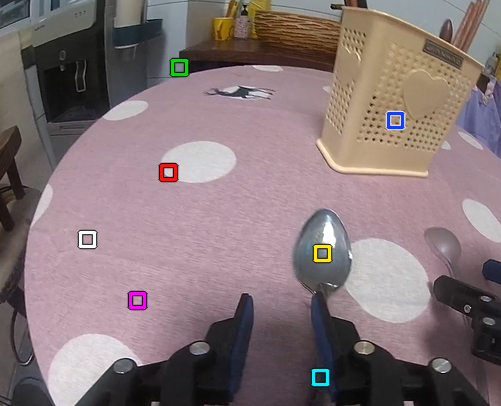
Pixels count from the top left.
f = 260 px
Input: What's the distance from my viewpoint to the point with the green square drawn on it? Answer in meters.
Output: 0.830 meters
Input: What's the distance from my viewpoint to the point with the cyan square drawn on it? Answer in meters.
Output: 0.106 meters
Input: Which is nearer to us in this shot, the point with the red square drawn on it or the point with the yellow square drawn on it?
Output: the point with the yellow square drawn on it
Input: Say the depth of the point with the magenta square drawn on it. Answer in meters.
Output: 0.134 meters
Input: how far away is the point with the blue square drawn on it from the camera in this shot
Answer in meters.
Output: 0.199 meters
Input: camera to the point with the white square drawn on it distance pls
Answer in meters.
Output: 0.164 meters
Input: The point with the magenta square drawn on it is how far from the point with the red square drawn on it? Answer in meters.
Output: 0.121 meters
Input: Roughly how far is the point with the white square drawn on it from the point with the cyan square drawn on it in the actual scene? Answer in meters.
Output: 0.179 meters
